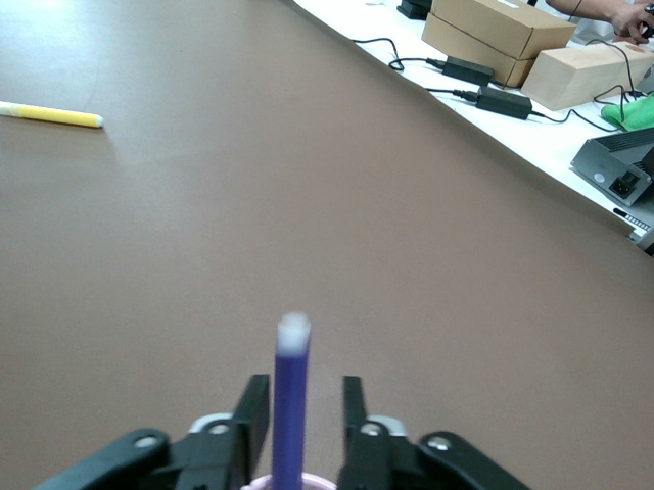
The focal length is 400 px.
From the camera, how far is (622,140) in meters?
0.634

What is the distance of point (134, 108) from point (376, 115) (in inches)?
14.75

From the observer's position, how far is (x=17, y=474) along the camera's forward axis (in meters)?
0.253

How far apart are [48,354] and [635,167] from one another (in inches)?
28.81

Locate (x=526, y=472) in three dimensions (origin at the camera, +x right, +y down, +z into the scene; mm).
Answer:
(152, 172, 303)

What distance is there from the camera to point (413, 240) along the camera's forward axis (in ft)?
1.530

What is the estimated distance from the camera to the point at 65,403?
11.22 inches

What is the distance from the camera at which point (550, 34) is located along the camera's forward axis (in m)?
0.798

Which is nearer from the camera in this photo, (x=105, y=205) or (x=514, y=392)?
(x=514, y=392)

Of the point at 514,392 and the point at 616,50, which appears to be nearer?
the point at 514,392

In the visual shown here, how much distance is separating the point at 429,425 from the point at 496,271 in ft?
0.689

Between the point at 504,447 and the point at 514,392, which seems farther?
the point at 514,392

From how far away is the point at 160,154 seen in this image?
1.650ft

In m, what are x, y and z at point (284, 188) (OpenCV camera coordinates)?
(-0.057, -0.076, 0.496)

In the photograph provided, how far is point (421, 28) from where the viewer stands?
1046mm

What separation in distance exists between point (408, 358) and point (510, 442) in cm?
10.2

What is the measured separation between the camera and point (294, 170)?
52.5cm
